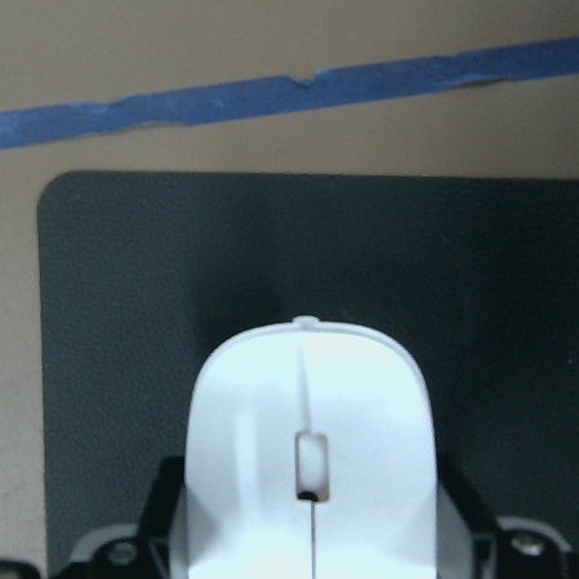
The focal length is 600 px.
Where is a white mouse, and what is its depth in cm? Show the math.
Position in the image: (311, 446)
Endpoints: (187, 448), (433, 448)
Size in pixels = 433 - 187 = 246 px
Actual size ≈ 5.5 cm
Distance = focal length · actual size / size in pixels = 600 · 5.5 / 246 = 13.4 cm
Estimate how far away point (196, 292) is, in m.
0.168
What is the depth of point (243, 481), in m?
0.134
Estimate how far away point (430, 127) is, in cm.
16.7
